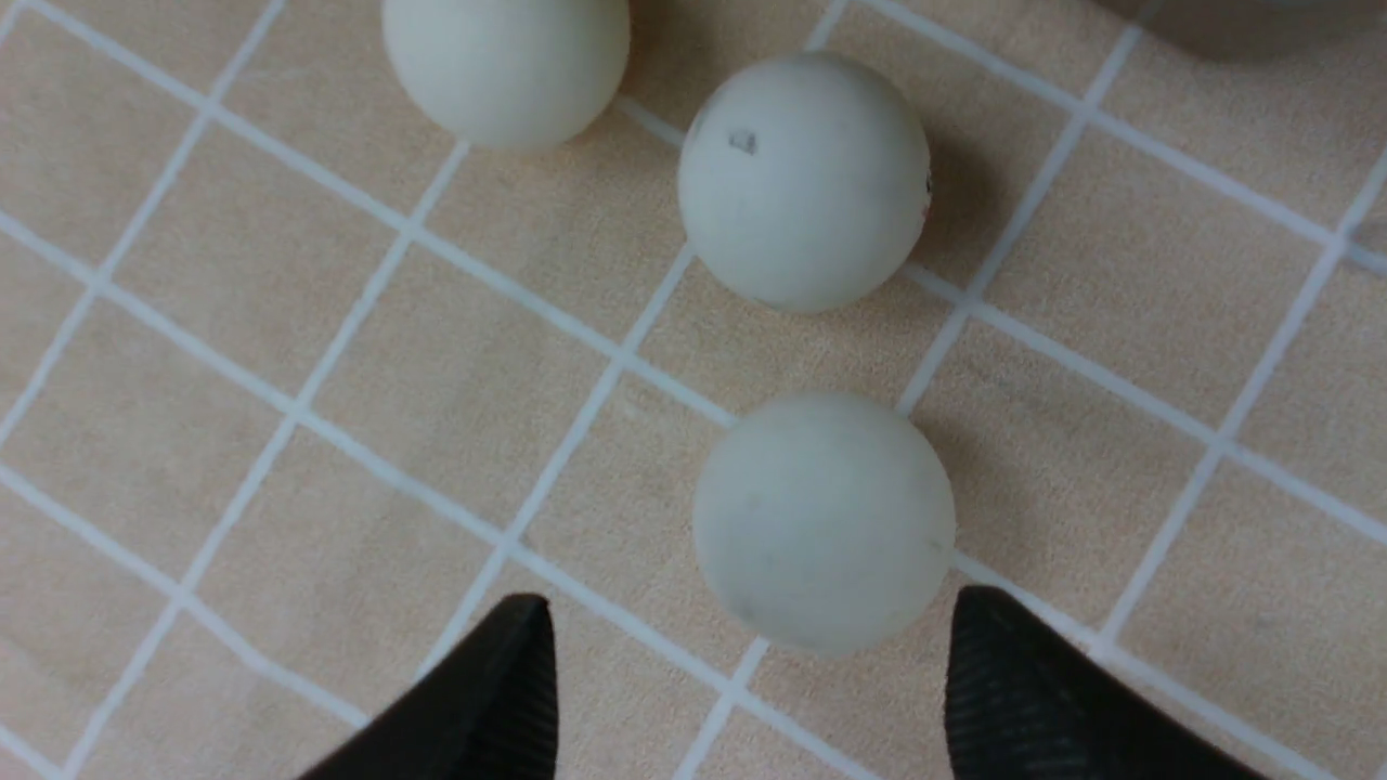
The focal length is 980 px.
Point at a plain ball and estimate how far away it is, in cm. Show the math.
Location: (826, 527)
Edges: (693, 506), (953, 539)
Span in the image = sqrt((953 - 693)**2 + (539 - 506)**2) = 262 px
Actual span ~ 3.8 cm
Depth = focal length * actual span / span in the image = 980 * 3.8 / 262 = 14.2 cm
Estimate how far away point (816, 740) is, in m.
0.168
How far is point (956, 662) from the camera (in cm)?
11.1
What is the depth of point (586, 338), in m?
0.179
